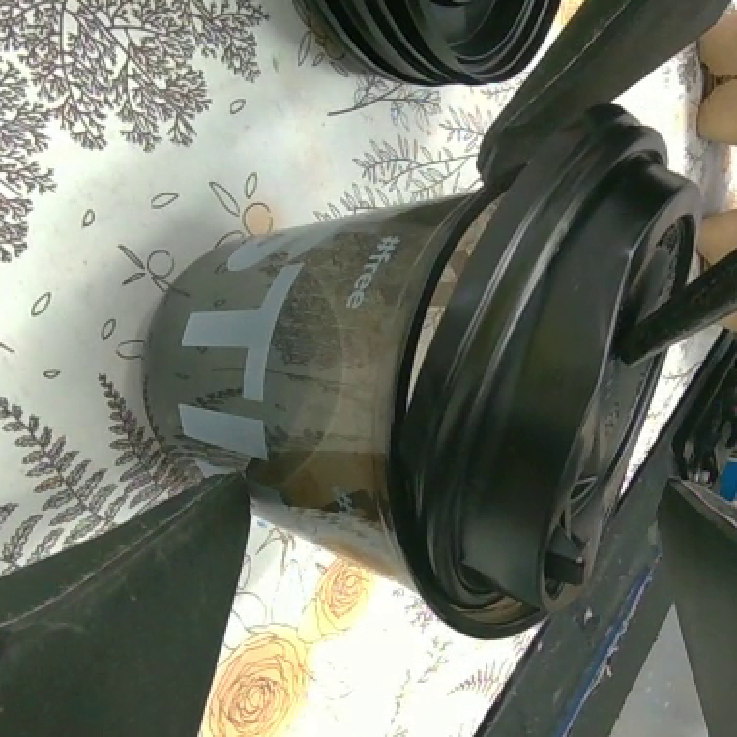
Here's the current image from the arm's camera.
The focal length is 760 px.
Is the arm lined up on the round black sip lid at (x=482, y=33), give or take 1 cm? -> no
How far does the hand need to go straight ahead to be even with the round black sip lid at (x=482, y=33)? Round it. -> For the fingertips to be even with the round black sip lid at (x=482, y=33), the arm must advance 15 cm.
